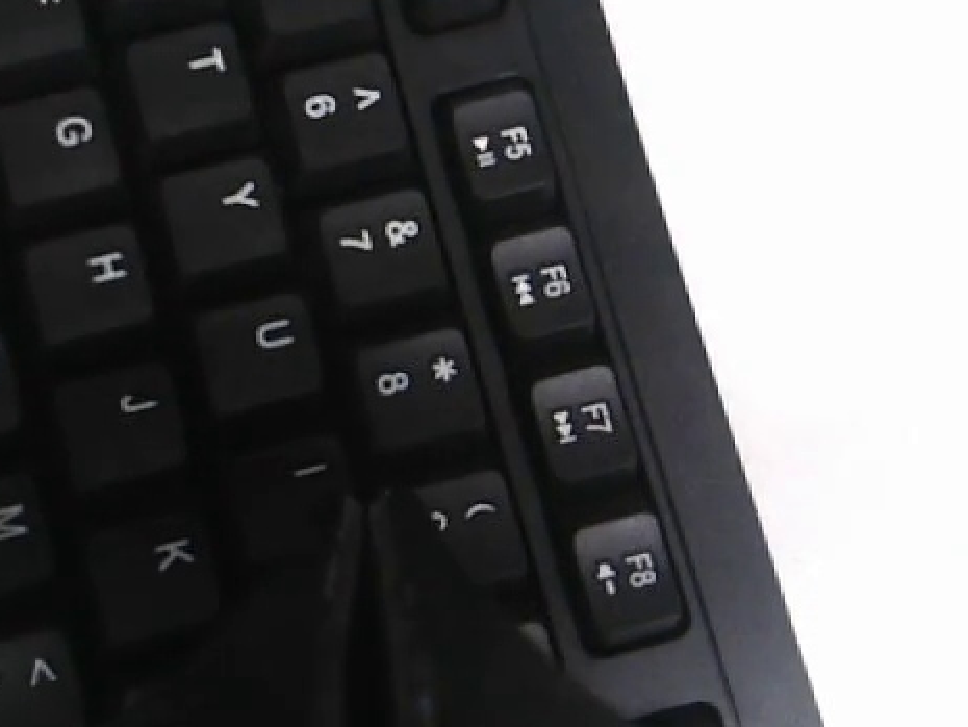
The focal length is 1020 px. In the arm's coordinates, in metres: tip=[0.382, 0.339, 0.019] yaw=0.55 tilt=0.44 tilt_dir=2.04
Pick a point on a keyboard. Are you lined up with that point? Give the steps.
Keyboard: at (63, 151)
Where the gripper would land: (358, 611)
Gap right in the picture ≈ -0.039 m
Gap up in the picture ≈ 0.058 m
Picture right, in the arm's axes = (cos(yaw), sin(yaw)) = (cos(0.55), sin(0.55)) = (0.853, 0.523)
Picture up, in the arm's axes = (-sin(yaw), cos(yaw)) = (-0.523, 0.853)
Move = gap right × picture right + gap up × picture up = -0.039 × (0.853, 0.523) + 0.058 × (-0.523, 0.853) = (-0.064, 0.029) m
Goal = tip + move = (0.382, 0.339) + (-0.064, 0.029) = (0.318, 0.368) m
Distance to move = √((-0.064)² + 0.029²) = 0.070 m
Lined up (within 0.02 m)? 0.070 ≥ 0.02, so no
